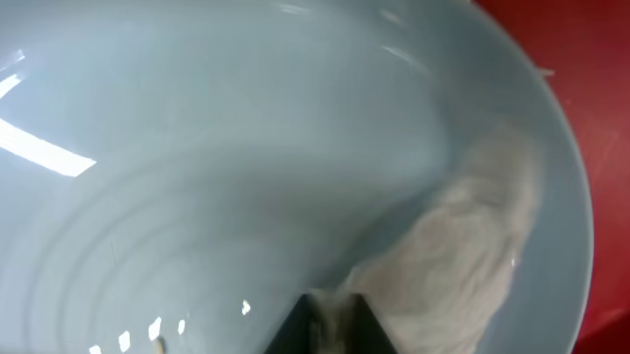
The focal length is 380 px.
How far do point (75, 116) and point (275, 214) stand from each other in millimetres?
49

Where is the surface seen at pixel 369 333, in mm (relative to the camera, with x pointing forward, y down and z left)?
(71, 30, -10)

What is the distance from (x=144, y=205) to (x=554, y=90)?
0.112 metres

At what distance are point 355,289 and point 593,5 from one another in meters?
0.099

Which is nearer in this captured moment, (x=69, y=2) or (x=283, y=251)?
(x=69, y=2)

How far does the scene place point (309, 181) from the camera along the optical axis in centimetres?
9.7

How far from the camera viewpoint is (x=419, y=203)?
0.102 meters

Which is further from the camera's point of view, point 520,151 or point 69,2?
point 520,151

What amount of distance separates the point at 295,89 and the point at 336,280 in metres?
0.052

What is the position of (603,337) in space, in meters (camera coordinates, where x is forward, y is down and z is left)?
(0.140, 0.062, -0.113)

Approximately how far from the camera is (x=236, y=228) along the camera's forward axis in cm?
9.8

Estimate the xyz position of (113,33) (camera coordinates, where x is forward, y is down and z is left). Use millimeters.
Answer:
(79, -29, 41)

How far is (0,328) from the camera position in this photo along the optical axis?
9.5cm

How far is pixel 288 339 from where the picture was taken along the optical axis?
69 mm

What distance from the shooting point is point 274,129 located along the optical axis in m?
0.091

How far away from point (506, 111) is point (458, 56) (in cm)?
2.1

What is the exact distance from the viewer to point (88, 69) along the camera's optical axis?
0.262 feet

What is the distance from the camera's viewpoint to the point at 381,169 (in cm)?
9.9

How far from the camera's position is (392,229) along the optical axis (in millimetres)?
103

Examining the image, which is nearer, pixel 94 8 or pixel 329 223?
pixel 94 8

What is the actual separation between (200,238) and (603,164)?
12.3 cm
